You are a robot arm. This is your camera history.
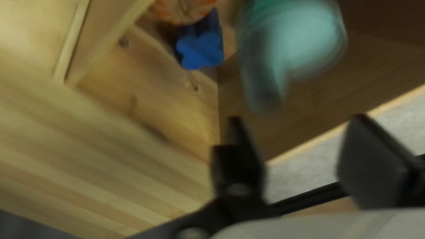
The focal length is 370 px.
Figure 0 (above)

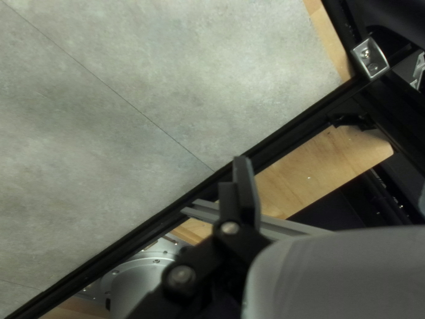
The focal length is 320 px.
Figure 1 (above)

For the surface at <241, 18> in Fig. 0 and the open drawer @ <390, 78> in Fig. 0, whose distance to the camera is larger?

surface at <241, 18> in Fig. 0

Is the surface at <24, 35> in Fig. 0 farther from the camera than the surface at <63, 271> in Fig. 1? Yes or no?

no

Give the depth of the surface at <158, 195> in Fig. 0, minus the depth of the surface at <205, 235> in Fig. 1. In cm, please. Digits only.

-12.6

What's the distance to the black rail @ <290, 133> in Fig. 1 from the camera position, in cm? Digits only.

31.4

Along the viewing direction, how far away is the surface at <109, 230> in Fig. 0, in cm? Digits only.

35.6

